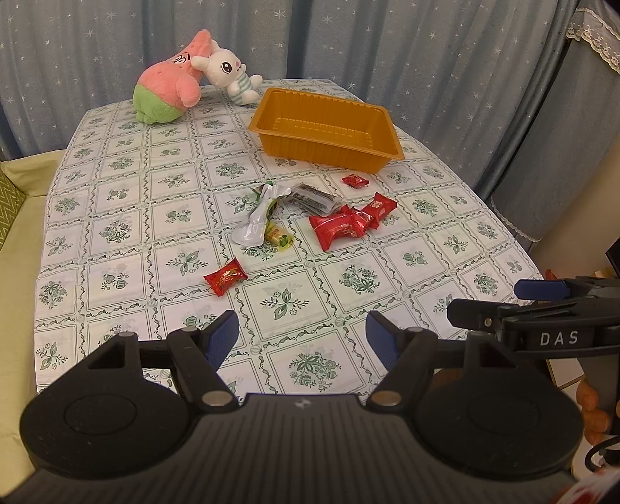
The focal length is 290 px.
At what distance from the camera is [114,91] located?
0.752m

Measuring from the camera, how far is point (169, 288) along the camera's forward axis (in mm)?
323

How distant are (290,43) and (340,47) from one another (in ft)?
0.557

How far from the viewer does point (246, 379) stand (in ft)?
0.893

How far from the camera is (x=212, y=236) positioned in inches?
15.15

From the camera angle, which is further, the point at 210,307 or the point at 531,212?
the point at 531,212

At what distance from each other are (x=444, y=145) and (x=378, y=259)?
1184 millimetres

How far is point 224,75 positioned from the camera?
1.833 ft

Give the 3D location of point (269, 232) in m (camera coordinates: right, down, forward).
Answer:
(-0.044, -0.018, 0.387)

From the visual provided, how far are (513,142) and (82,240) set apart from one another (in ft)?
5.319

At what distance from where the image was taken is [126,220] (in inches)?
14.94

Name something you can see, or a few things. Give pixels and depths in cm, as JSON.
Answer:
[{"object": "large red packet", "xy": [335, 231], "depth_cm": 38.3}, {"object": "small red candy", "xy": [355, 180], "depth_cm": 48.1}, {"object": "empty orange tray", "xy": [382, 128], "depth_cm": 56.9}, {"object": "dark packet", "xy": [312, 199], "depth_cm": 41.8}, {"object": "pink star", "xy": [171, 85], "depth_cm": 49.2}, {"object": "silver-green wrapper", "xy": [258, 221], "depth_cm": 38.2}]

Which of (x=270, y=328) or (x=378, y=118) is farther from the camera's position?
(x=378, y=118)

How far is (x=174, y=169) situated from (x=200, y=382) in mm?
476

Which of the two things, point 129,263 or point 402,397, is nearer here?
point 402,397

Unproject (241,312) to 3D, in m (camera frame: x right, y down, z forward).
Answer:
(-0.070, 0.076, 0.320)

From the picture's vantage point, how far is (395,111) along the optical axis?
3.420 ft

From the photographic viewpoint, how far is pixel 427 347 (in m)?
0.083
